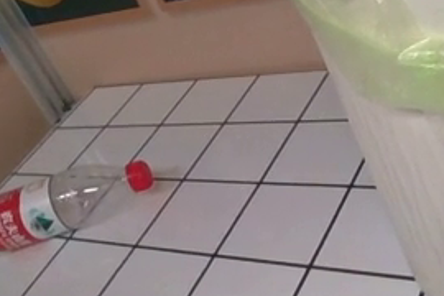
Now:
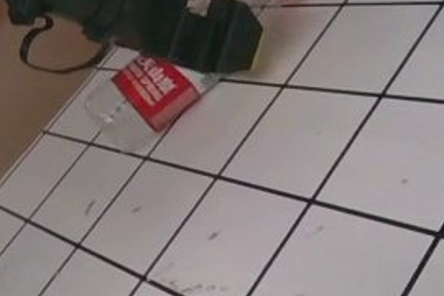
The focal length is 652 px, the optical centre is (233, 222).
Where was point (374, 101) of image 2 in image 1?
[208, 259]
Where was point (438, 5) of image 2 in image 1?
[255, 184]
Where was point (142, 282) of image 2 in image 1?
out of view
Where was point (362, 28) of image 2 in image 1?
[198, 200]
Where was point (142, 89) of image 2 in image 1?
[10, 248]
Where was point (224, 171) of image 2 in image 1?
out of view
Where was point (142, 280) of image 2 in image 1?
out of view
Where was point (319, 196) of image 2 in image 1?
out of view
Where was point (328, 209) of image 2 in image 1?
out of view
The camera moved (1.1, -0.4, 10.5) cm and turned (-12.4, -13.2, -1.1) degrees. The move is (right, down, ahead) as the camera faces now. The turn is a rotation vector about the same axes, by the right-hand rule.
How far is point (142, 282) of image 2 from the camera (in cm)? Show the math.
In image 1: out of view, so can't triangulate
Depth by eye ≈ 49.0 cm
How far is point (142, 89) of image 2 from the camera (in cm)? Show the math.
In image 1: (10, 248)
Lens distortion: small
Without the rotation = (10, 248) rotated by (12.4, 13.2, 1.1) degrees = (167, 105)
Shift in x = 167 - 142 = 25 px
Pixels from centre = 167 - 233 = -66 px
Depth = (focal length · move right - pixels from centre · move ahead) / shift = (652 · 1.1 - (-66) · 10.5) / 25 = (717.2 - (-693)) / 25 = 1410.2 / 25 = 56.4 cm
